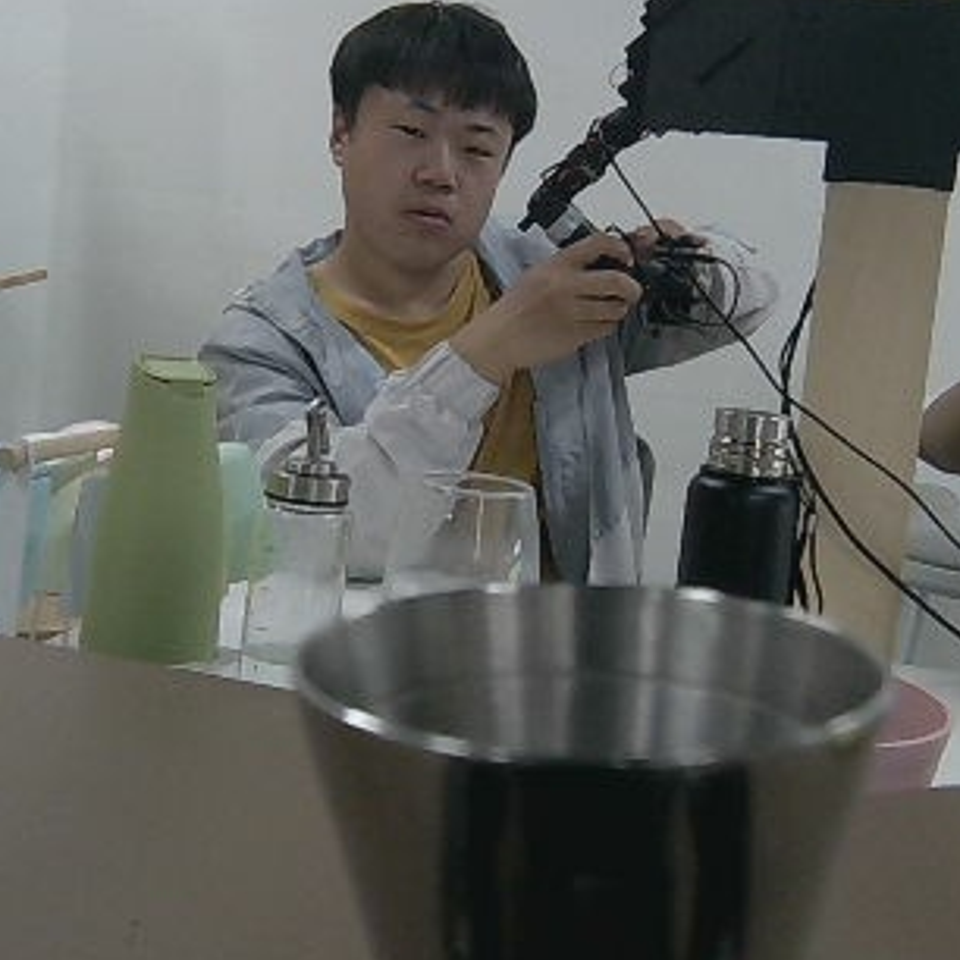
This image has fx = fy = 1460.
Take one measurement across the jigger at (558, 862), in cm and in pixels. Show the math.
Real span ≈ 6.6 cm
Edges: (349, 862), (826, 862)
Span in the image = 826 - 349 = 477 px
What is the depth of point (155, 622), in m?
0.722
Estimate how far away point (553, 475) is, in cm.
145.5
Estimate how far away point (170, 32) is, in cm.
265.6
